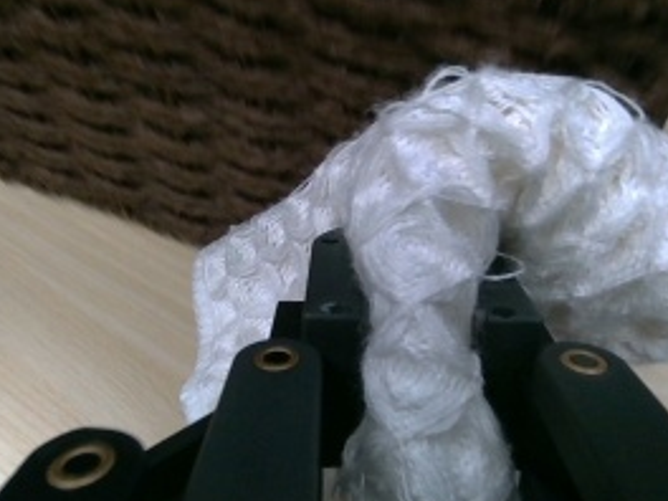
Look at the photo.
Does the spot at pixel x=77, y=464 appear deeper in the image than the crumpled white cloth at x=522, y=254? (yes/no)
no
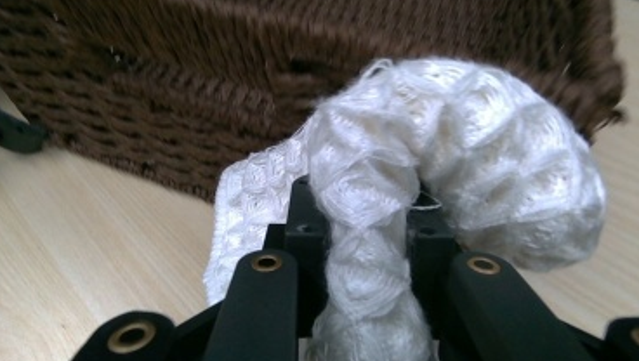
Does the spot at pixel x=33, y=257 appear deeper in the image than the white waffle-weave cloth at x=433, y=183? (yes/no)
yes
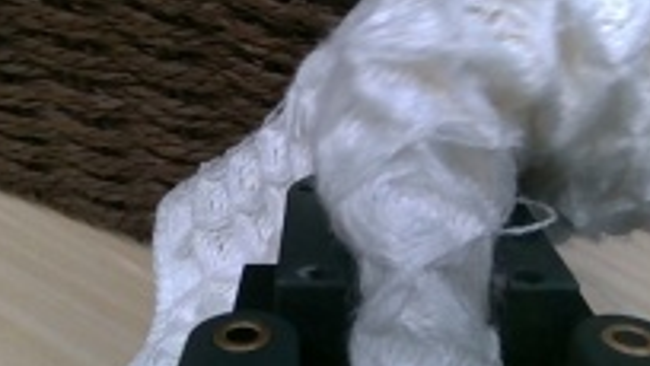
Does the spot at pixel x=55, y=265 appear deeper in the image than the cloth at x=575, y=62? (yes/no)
yes
